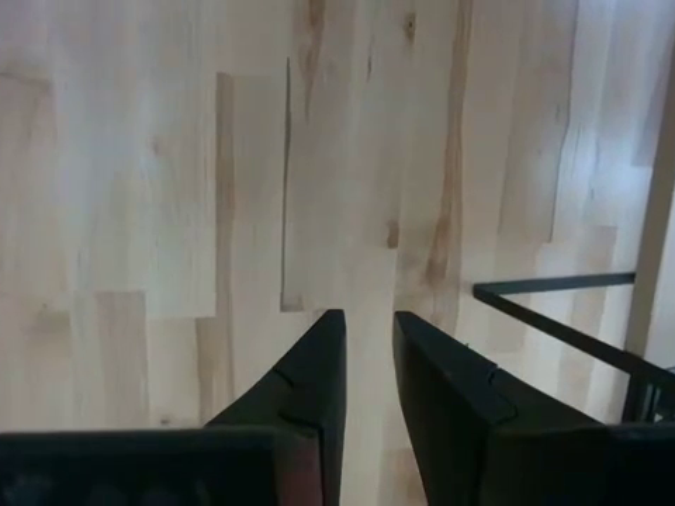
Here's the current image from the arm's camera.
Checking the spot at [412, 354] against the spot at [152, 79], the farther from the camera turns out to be the spot at [152, 79].
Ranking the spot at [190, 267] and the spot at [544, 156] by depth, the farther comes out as the spot at [544, 156].
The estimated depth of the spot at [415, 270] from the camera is 0.352 m.
